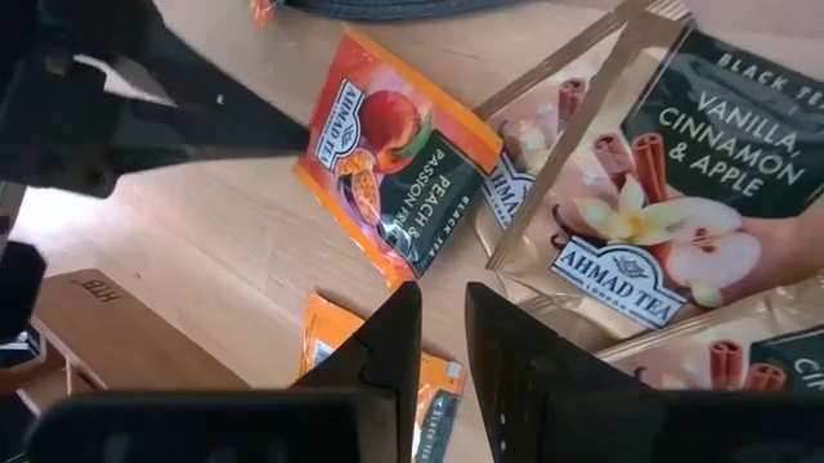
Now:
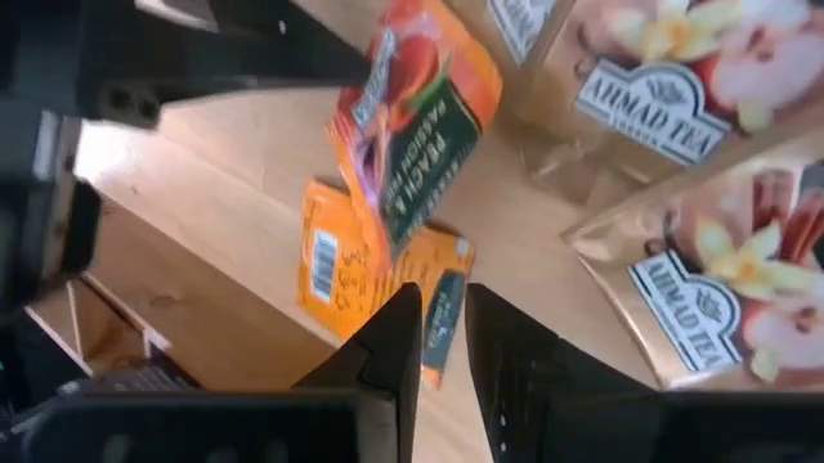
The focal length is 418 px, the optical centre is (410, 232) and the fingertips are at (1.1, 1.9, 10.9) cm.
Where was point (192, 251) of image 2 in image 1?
[190, 338]
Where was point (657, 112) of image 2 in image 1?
[623, 283]
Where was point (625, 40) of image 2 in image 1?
[593, 224]
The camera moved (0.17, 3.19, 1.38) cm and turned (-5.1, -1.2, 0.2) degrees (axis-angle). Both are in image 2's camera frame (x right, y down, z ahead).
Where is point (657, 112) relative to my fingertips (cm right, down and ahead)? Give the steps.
Match in image 1: (623, 283)
Lens distortion: small
Without the rotation = (623, 283) rotated by (5.1, 1.2, -0.2) degrees = (633, 245)
Parallax in y = 245 - 112 = 133 px
Pixels from centre = 245 - 232 = 13 px
Depth = (focal length * move down - pixels from centre * move ahead) / parallax = (418 * 3.19 - 13 * 1.38) / 133 = (1333.42 - 17.94) / 133 = 1315.48 / 133 = 9.9 cm
Right of the camera = (x - centre x) * depth / focal length = (657 - 410) * 9.9 / 418 = 5.9 cm
Down from the camera = (y - centre y) * depth / focal length = (112 - 232) * 9.9 / 418 = -2.8 cm
Offset = (right, down, depth) - fingertips = (5.9, -2.8, 9.9) - (1.1, 1.9, 10.9) = (4.8, -4.7, -1.0) cm
If I closed now, would that point be between the fingertips? no
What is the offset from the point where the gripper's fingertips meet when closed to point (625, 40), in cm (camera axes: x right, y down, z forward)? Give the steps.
Match in image 1: (593, 224)
Lens distortion: small
Without the rotation = (593, 224) rotated by (5.1, 1.2, -0.2) degrees = (605, 186)
Parallax in y = 186 - 40 = 146 px
Pixels from centre = 186 - 232 = -46 px
Depth = (focal length * move down - pixels from centre * move ahead) / parallax = (418 * 3.19 - (-46) * 1.38) / 146 = (1333.42 - (-63.48)) / 146 = 1396.9 / 146 = 9.6 cm
Right of the camera = (x - centre x) * depth / focal length = (625 - 410) * 9.6 / 418 = 4.9 cm
Down from the camera = (y - centre y) * depth / focal length = (40 - 232) * 9.6 / 418 = -4.4 cm
Offset = (right, down, depth) - fingertips = (4.9, -4.4, 9.6) - (1.1, 1.9, 10.9) = (3.8, -6.3, -1.3) cm
If I closed now, would that point be between the fingertips? no
